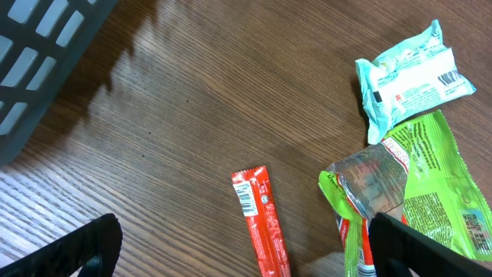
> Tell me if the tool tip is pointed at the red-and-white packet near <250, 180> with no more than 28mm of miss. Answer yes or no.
No.
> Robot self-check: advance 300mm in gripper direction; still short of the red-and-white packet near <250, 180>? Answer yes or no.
No.
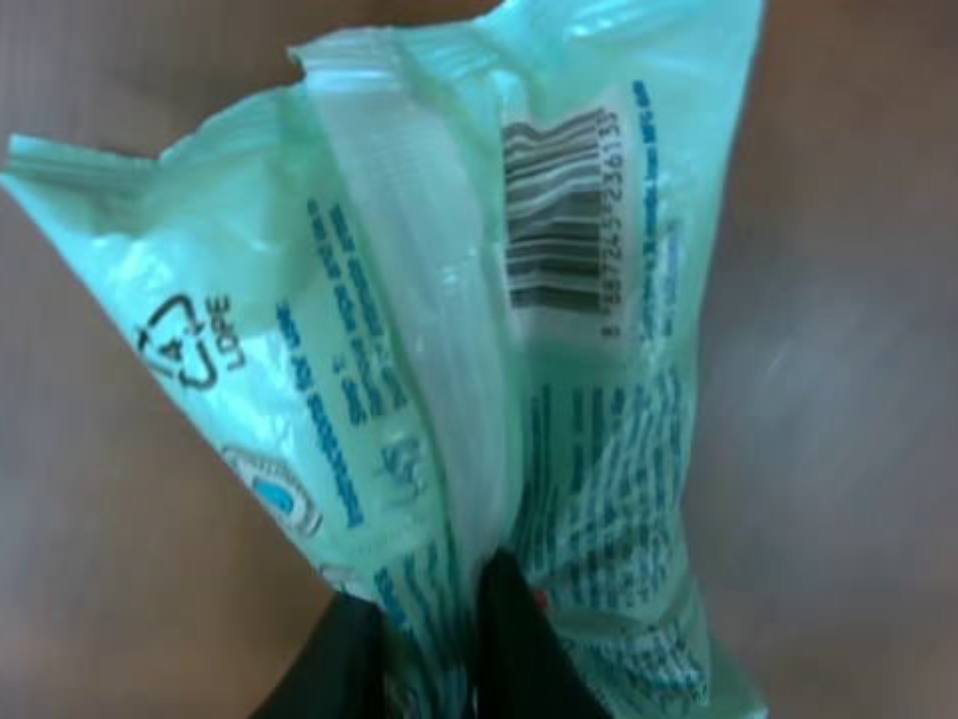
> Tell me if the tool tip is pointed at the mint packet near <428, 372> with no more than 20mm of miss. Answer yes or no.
No.
